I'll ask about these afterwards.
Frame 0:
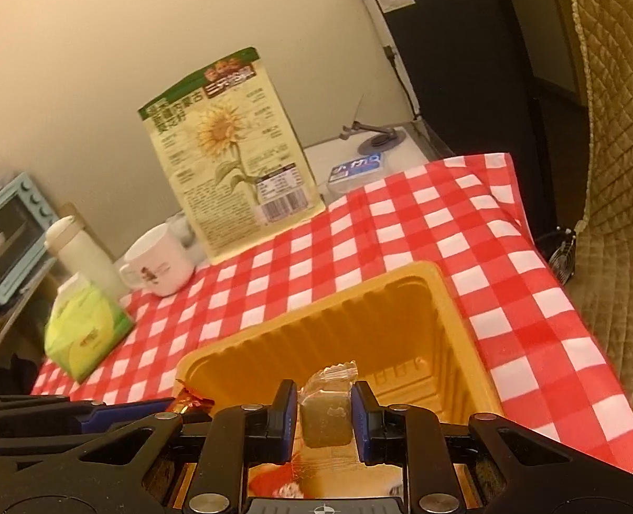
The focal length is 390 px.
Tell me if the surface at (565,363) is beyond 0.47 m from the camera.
no
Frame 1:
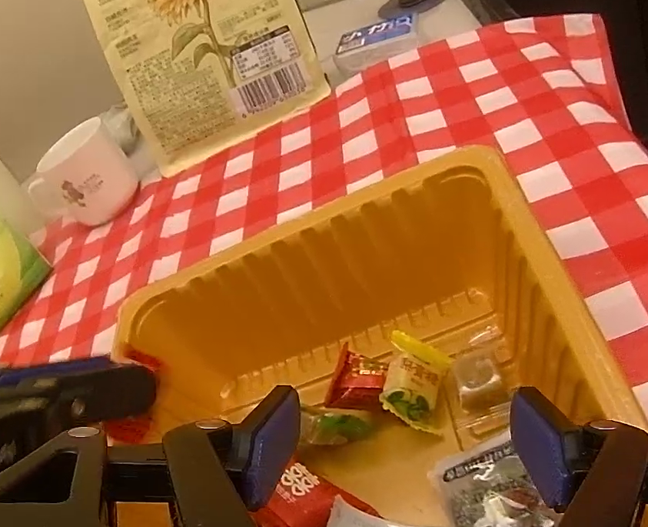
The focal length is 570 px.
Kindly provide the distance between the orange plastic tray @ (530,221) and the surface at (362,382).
0.105 m
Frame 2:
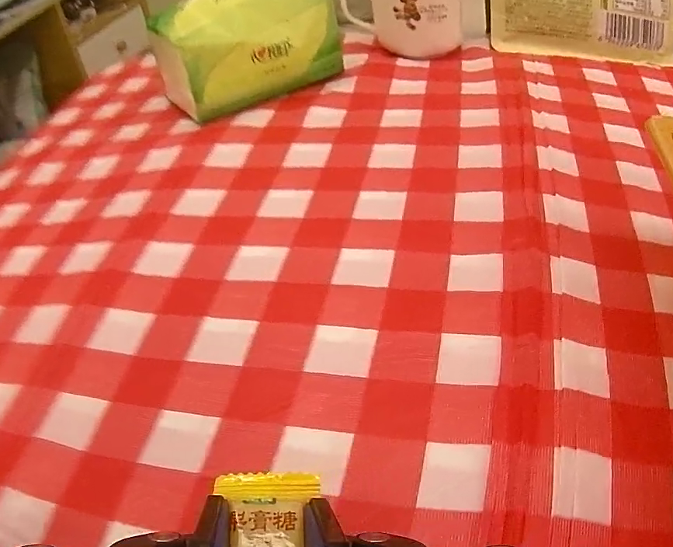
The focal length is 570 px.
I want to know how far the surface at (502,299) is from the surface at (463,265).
0.030 m
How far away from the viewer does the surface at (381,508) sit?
0.195 m
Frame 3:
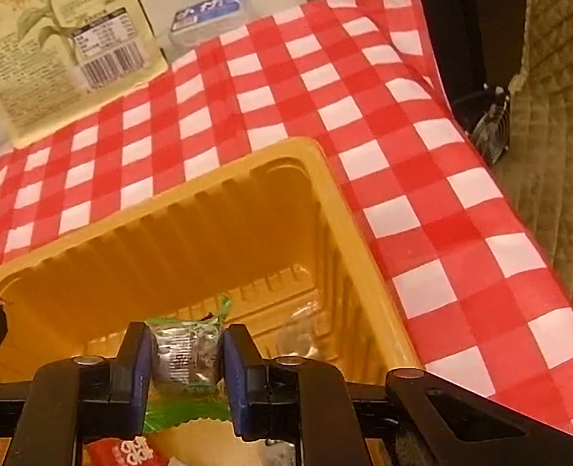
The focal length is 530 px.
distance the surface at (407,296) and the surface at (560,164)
0.555 m
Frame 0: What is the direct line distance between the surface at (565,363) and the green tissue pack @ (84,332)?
0.572 m
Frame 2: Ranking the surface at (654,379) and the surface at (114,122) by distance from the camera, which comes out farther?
the surface at (114,122)
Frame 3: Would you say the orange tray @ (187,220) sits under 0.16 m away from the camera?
no
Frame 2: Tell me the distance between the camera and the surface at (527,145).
0.365 m
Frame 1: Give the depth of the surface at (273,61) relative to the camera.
0.517 m
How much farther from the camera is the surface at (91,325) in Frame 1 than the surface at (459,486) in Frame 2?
0.244 m
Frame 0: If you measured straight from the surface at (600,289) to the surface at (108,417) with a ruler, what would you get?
0.772 m
